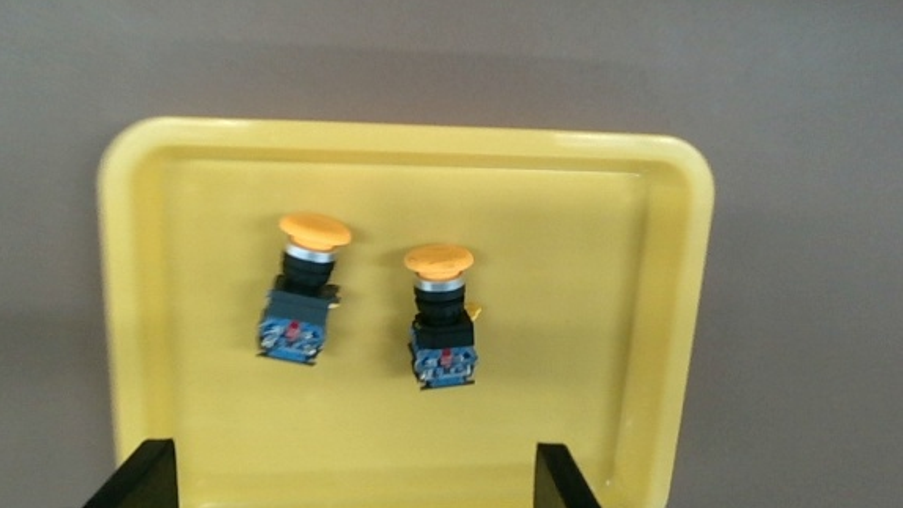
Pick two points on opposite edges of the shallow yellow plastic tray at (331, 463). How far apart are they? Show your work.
Actual size ≈ 33.3 cm
Opposite edges: (110, 344), (689, 344)
Size in the image = 689 − 110 = 579 px
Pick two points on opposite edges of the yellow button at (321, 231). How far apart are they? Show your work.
Actual size ≈ 3.7 cm
Opposite edges: (285, 231), (350, 231)
Size in the image = 350 − 285 = 65 px
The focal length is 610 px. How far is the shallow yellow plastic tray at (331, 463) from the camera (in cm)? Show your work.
Depth = focal length × actual size ÷ size in the image = 610 × 33.3 ÷ 579 = 35.1 cm
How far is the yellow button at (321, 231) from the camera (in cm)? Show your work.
Depth = focal length × actual size ÷ size in the image = 610 × 3.7 ÷ 65 = 34.7 cm
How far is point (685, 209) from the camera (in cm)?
35.2
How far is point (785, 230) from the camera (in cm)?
39.1
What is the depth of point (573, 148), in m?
0.34
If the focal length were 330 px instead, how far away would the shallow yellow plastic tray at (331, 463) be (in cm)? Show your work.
Depth = focal length × actual size ÷ size in the image = 330 × 33.3 ÷ 579 = 19.0 cm
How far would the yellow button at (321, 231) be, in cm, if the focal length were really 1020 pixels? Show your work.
Depth = focal length × actual size ÷ size in the image = 1020 × 3.7 ÷ 65 = 58.1 cm
